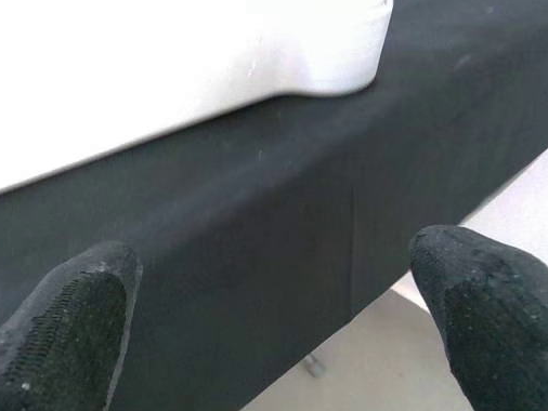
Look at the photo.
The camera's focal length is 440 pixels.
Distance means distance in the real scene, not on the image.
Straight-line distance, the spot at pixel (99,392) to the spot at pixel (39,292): 2.0cm.
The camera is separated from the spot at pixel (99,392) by 7.3cm.
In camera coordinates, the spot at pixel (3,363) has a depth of 5.8cm.
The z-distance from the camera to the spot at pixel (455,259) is 8.4cm.
